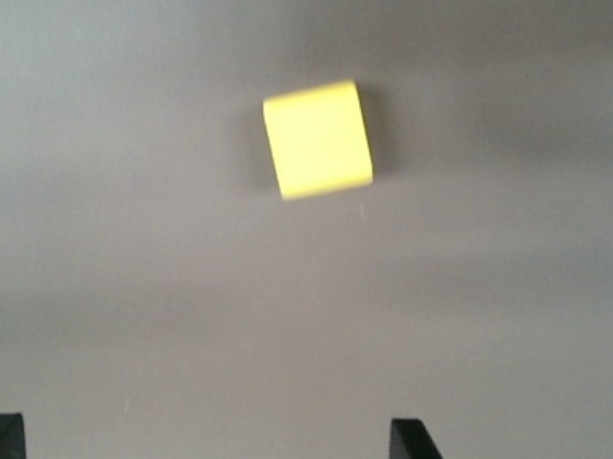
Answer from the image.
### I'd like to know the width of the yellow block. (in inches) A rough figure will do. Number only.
2

